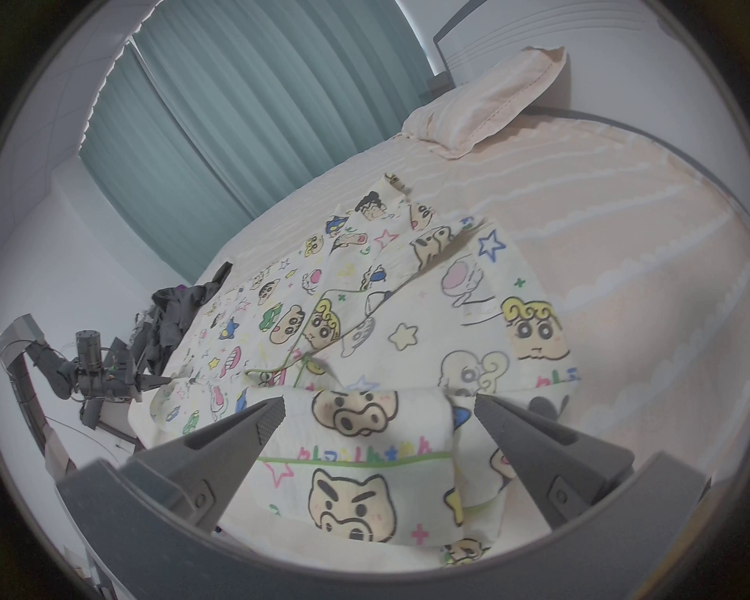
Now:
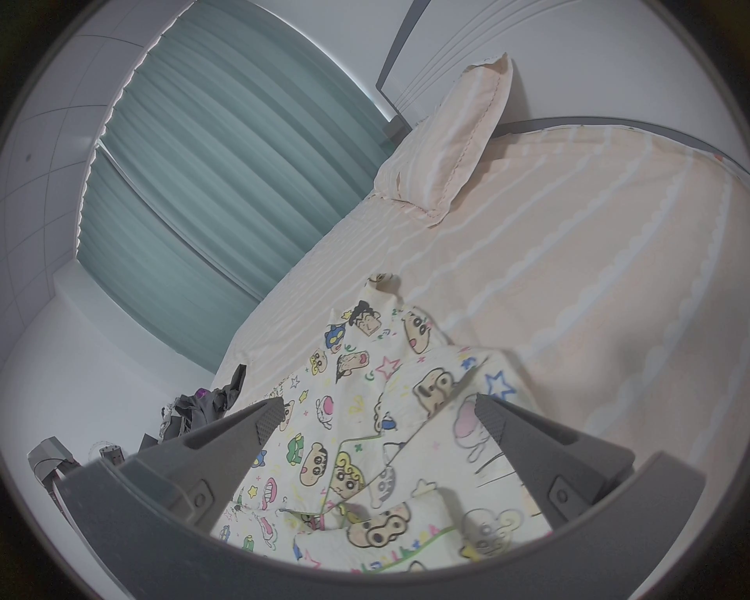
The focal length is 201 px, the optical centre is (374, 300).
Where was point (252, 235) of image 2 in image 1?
[264, 150]
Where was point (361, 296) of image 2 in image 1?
[373, 188]
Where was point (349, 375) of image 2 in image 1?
[345, 247]
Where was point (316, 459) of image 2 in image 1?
[292, 320]
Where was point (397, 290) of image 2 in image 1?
[406, 194]
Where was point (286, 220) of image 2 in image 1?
[302, 143]
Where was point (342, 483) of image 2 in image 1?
[316, 329]
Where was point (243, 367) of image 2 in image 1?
[228, 265]
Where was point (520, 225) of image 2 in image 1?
[530, 168]
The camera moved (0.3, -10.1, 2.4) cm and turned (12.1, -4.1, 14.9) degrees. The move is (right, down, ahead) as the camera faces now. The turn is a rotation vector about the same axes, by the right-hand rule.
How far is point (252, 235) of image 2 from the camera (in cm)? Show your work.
In image 1: (264, 150)
Lens distortion: too large to triangulate
Depth by eye ≈ 139.7 cm
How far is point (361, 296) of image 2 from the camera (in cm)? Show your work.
In image 1: (373, 188)
Lens distortion: too large to triangulate
Depth by eye ≈ 29.4 cm
